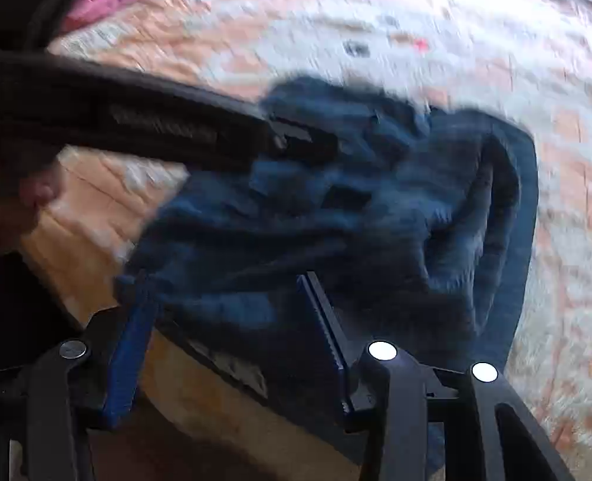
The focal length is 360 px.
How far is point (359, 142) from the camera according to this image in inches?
6.75

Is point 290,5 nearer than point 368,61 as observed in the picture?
No

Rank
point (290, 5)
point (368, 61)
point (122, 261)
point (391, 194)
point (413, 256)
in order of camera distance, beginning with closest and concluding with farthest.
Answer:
point (413, 256) → point (391, 194) → point (122, 261) → point (368, 61) → point (290, 5)

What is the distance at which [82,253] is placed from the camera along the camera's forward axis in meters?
0.215

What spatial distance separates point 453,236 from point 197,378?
0.476 ft

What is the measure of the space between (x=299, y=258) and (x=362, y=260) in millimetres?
25

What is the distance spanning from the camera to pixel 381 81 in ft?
1.000

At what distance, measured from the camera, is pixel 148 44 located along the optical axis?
400mm

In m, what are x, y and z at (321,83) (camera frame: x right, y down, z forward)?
(0.019, -0.098, 0.213)

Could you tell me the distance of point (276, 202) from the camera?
15.6 centimetres

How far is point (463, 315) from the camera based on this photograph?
0.122m

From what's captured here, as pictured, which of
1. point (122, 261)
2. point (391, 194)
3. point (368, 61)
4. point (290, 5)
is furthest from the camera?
point (290, 5)

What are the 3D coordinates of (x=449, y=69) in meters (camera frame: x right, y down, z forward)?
(0.162, -0.162, 0.314)

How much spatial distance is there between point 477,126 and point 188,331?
6.28 inches

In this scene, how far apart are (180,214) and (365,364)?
11.2 cm

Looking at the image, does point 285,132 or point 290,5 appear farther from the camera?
point 290,5

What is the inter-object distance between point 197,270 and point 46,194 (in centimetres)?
7.0

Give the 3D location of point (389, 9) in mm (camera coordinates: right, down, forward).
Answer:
(150, -319, 431)

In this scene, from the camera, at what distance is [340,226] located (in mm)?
141

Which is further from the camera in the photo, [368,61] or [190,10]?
[190,10]

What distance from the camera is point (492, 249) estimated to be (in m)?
0.154

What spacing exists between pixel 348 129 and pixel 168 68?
10.76 inches

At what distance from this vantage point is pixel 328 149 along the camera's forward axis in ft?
0.491
